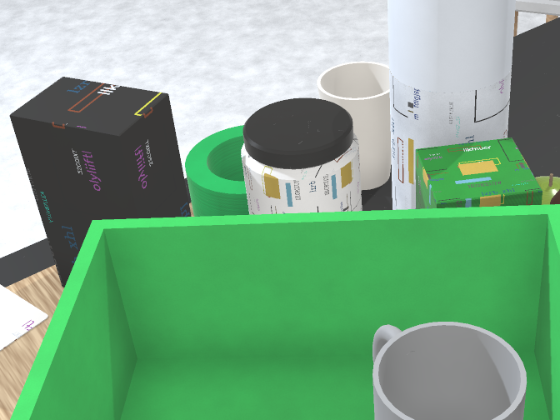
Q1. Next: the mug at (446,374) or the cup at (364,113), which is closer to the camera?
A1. The mug

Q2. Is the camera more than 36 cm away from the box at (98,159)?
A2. Yes

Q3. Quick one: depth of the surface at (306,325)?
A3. 61.0 cm

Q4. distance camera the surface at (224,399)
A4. 60.1 cm

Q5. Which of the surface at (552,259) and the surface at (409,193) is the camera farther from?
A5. The surface at (409,193)

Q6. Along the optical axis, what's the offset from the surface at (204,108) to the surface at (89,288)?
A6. -191.4 cm

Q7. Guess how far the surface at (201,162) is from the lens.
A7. 76.6 cm

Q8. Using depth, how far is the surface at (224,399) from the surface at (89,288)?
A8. 12.7 cm

